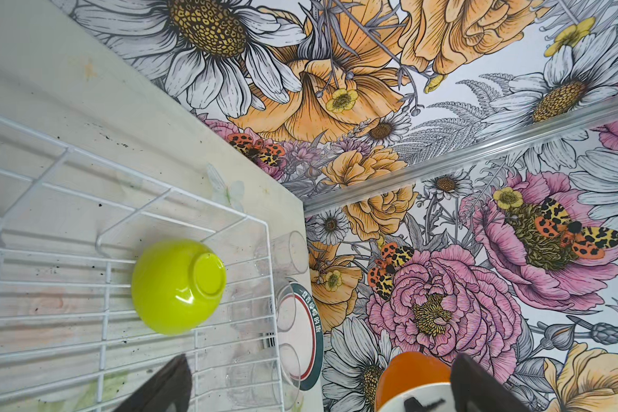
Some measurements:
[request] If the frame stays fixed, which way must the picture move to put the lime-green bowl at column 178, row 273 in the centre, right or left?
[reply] right
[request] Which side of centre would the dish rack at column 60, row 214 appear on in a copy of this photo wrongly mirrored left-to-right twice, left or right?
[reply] left
